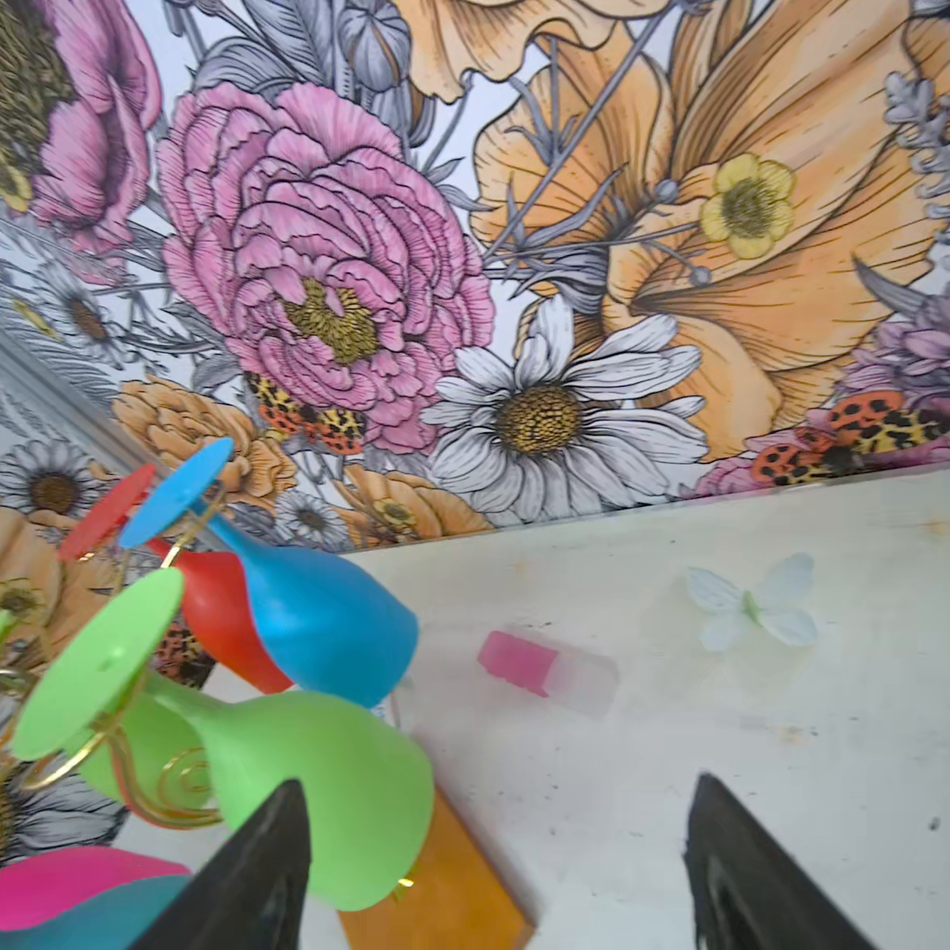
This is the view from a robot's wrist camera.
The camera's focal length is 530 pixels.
1. Is the gripper more to the left than the fabric butterfly at (762, 608) is? (Y/N)
Y.
2. In the direction the gripper is pointing, how far off is the fabric butterfly at (762, 608)? No need to be exact.
Roughly 29 cm.
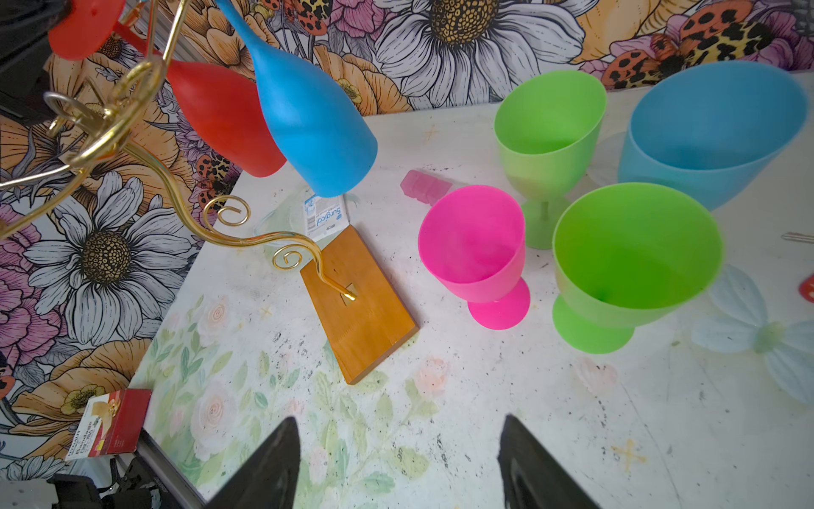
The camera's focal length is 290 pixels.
3. Is the gripper more to the left than the lime-green plastic goblet at (637, 237) is? (Y/N)
Y.
4. In the direction the gripper is pointing, how far off is the lime-green plastic goblet at (637, 237)? No need to be exact.
Roughly 14 cm.
